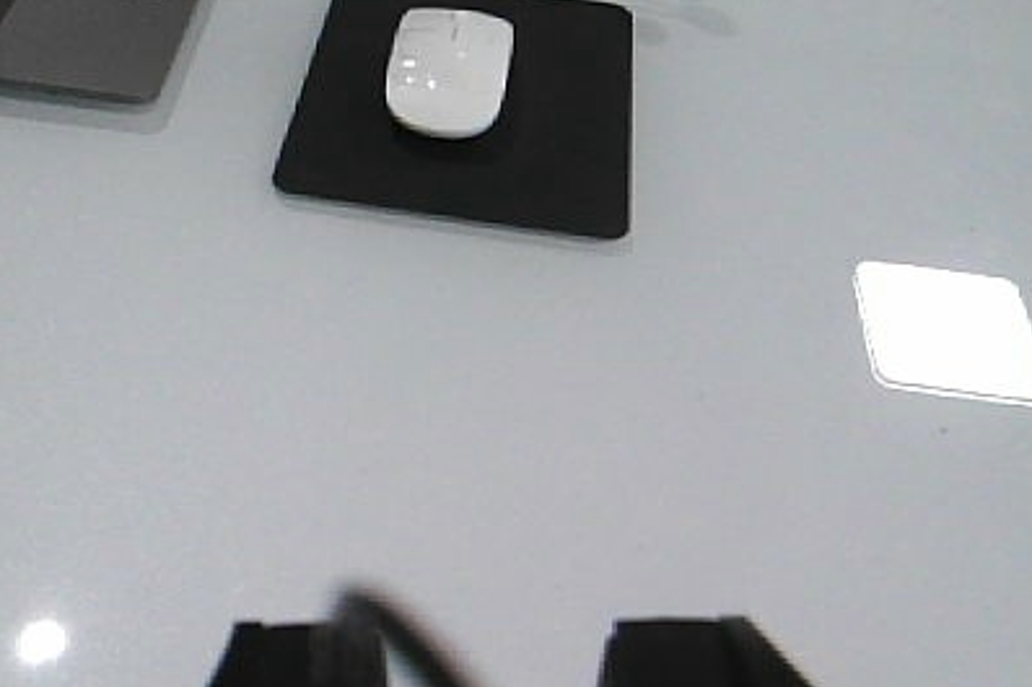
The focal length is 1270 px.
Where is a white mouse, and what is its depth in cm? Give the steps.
Pixel: (452, 53)
Edges: (390, 63), (503, 82)
Size in the image = √((503 − 390)² + (82 − 63)²) = 115 px
Physical size ≈ 5.5 cm
Depth = focal length × physical size / size in the image = 1270 × 5.5 / 115 = 60.7 cm
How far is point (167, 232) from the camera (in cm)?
54.7
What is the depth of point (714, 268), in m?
0.570
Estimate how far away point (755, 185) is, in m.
0.618
